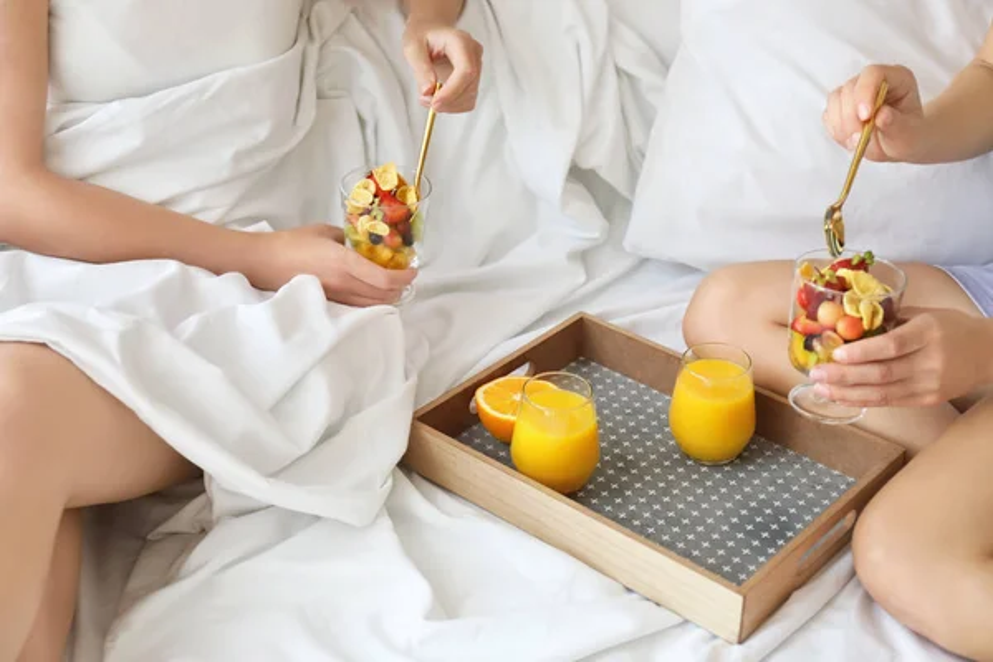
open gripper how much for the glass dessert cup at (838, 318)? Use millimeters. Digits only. 79
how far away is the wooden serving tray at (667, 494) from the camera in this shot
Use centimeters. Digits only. 156.8
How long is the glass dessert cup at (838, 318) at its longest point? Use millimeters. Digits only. 130
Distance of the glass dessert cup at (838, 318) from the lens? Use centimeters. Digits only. 144.5
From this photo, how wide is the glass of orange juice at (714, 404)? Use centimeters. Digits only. 6.6
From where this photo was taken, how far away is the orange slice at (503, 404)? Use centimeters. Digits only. 162.4
